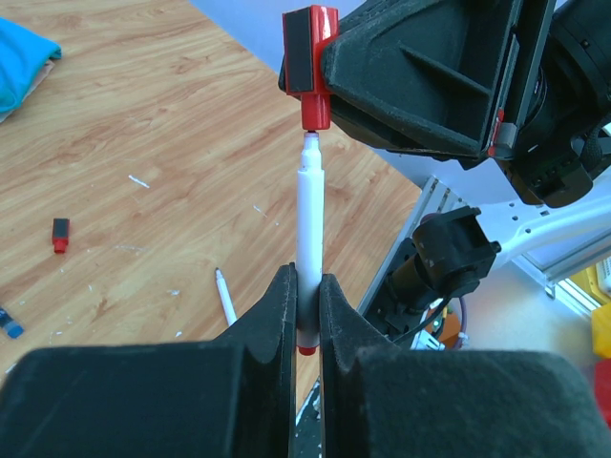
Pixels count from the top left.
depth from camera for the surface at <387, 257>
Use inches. 21.3 inches
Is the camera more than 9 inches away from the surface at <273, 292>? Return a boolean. False
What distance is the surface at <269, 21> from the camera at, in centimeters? 70.4 centimeters
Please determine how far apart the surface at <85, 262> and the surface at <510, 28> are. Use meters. 0.374 meters
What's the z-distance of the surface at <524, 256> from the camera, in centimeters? 70.7 centimeters
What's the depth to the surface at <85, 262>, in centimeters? 35.0 centimeters
